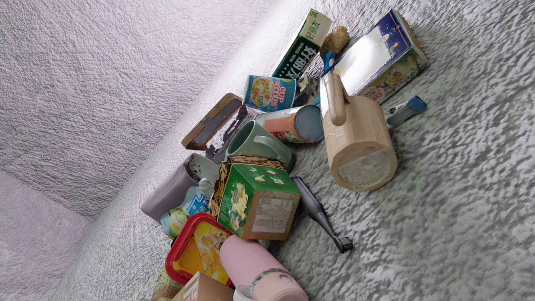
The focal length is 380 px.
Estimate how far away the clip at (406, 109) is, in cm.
50.8
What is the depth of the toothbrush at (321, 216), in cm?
53.2
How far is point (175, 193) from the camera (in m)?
0.809
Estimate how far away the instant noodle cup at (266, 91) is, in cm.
87.8
